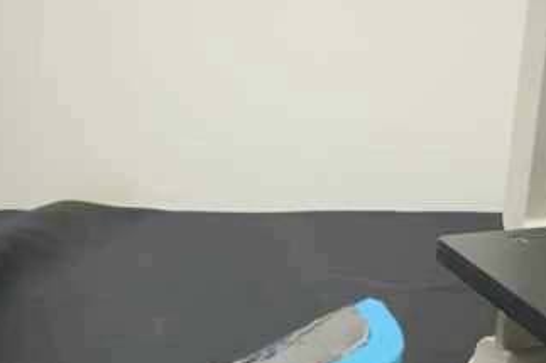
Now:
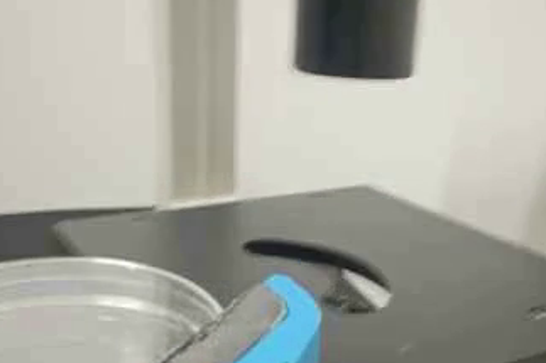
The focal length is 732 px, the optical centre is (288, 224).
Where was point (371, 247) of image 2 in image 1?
out of view
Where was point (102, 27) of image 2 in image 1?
[384, 40]
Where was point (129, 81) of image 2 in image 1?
[405, 90]
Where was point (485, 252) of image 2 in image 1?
out of view
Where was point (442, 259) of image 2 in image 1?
out of view
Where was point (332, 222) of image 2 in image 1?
out of view
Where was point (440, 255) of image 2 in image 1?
out of view
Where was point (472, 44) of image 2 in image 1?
out of view
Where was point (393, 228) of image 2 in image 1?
out of view
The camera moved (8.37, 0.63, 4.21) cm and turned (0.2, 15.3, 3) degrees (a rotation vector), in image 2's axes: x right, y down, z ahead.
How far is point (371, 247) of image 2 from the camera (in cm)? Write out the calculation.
Match in image 1: out of view, so can't triangulate
Estimated depth ~ 33.7 cm
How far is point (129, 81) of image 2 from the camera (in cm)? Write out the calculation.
Match in image 1: (405, 90)
Lens distortion: small
Corrected for the turn = (405, 90) rotated by (-0.2, -15.3, -3) degrees = (201, 93)
Disparity in x = 201 - 129 = 72 px
Pixels from centre = 201 - 288 = -87 px
Depth = (focal length * move right - pixels from centre * move ahead) / disparity = (732 * 8.37 - (-87) * 4.21) / 72 = (6126.84 - (-366.27)) / 72 = 6493.11 / 72 = 90.2 cm
